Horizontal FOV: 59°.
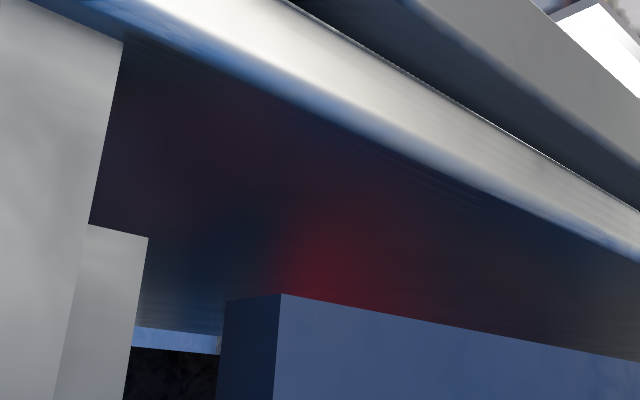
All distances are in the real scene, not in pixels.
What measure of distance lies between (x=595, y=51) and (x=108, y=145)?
14.211 ft

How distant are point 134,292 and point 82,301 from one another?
0.020 m

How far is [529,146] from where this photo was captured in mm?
299

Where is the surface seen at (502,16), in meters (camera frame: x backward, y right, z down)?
(-0.251, 0.081, -0.082)

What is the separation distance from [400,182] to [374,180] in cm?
1.2

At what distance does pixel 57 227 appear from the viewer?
0.145m

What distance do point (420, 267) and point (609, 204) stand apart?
142mm

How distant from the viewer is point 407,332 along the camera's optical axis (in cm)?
26.3

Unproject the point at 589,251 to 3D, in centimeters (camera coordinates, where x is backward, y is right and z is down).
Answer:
(-36.1, 17.3, 3.3)

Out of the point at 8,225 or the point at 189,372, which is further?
the point at 189,372

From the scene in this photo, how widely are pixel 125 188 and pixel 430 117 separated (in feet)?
0.535

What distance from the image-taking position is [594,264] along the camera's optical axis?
0.393m

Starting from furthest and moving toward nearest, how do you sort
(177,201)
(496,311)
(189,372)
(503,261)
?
(189,372), (496,311), (503,261), (177,201)

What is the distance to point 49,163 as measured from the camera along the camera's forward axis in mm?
147

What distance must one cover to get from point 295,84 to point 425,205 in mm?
126

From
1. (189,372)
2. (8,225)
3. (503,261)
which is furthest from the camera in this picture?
(189,372)

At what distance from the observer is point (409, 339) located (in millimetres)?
263

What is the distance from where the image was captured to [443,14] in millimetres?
217

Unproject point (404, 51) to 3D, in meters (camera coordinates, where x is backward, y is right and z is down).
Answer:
(-0.233, 0.035, -0.062)

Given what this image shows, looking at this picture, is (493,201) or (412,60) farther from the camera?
(493,201)

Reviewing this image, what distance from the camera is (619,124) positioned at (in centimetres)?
32.1

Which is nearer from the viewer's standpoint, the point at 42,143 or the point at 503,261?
the point at 42,143

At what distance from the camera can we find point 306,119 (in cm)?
20.9
